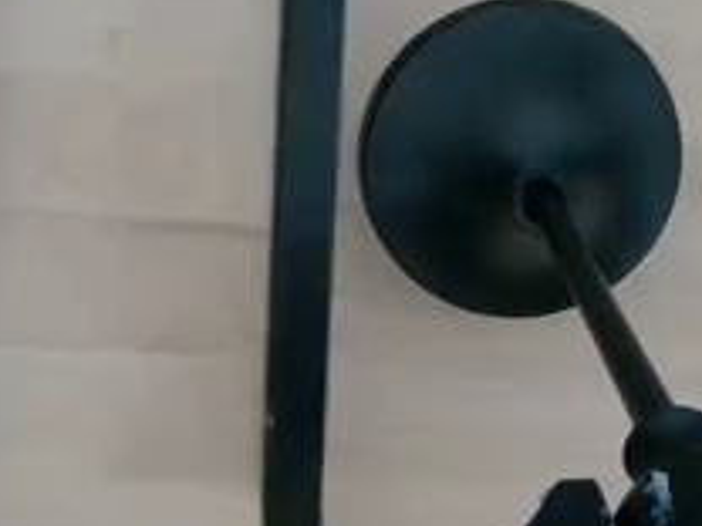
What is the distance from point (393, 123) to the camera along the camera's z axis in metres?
0.229

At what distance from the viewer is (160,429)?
40.4 cm

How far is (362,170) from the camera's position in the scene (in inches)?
9.20

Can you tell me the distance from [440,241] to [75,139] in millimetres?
209

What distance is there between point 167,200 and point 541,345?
0.183m

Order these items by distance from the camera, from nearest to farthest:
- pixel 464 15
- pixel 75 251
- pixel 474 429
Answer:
1. pixel 464 15
2. pixel 474 429
3. pixel 75 251

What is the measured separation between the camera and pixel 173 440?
40.4 centimetres

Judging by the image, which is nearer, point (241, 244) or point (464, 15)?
point (464, 15)

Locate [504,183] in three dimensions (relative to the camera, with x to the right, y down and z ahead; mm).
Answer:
(32, -16, 226)

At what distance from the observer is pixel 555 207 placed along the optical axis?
0.697 ft

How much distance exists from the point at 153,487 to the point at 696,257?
0.223 meters

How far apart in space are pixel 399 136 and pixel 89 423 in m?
0.217

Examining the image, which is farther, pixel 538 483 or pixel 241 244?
pixel 241 244

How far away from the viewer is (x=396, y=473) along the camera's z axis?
26.3cm

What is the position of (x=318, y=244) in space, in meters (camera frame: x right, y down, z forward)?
(-0.006, -0.004, 0.231)

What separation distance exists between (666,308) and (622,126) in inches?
2.46

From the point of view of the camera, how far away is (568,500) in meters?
0.098

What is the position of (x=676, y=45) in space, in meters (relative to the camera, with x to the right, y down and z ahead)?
(0.082, -0.055, 0.268)

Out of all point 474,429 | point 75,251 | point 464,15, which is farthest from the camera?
point 75,251

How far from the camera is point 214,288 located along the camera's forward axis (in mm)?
405

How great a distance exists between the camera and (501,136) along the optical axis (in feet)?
0.739

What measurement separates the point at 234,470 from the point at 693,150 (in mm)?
214
